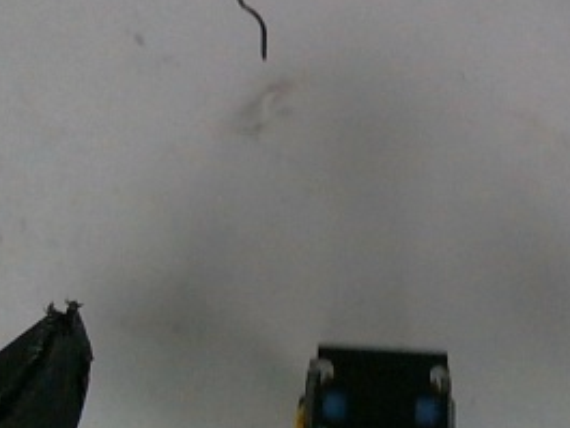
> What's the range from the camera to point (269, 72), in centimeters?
Approx. 34.2 centimetres
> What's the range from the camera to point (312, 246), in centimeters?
Approx. 30.7 centimetres
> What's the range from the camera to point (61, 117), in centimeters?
Approx. 33.2 centimetres
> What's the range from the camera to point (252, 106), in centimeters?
Approx. 33.4 centimetres
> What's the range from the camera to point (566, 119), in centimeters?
Approx. 33.1 centimetres
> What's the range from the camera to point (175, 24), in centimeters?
Approx. 35.3 centimetres
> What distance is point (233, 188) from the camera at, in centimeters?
Approx. 31.8 centimetres
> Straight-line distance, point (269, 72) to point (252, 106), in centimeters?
Approx. 1.8 centimetres
